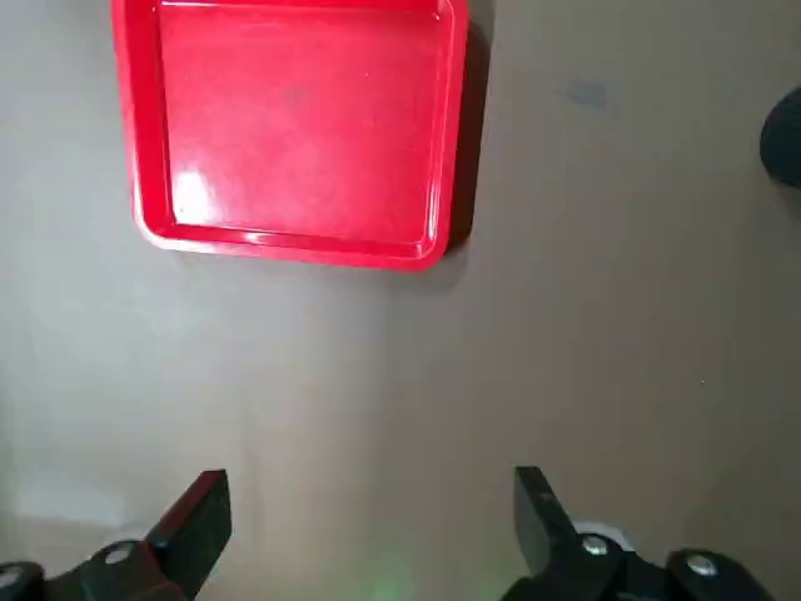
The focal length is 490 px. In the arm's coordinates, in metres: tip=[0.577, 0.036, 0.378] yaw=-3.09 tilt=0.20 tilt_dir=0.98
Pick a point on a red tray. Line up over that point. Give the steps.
Red tray: pixel (293, 124)
Spot straight below the gripper: (435, 264)
Gap right in the image ≈ -0.145 m
Gap up in the image ≈ 0.137 m
Image right, in the arm's axes = (cos(yaw), sin(yaw)) = (cos(-3.09), sin(-3.09)) = (-0.999, -0.052)
Image up, in the arm's axes = (-sin(yaw), cos(yaw)) = (0.052, -0.999)
Move = gap right × image right + gap up × image up = -0.145 × (-0.999, -0.052) + 0.137 × (0.052, -0.999) = (0.152, -0.129) m
Goal = tip + move = (0.577, 0.036) + (0.152, -0.129) = (0.729, -0.093) m
Length of the move = √(0.152² + (-0.129)²) = 0.199 m
Already lined up (within 0.02 m)? 0.199 ≥ 0.02, so no
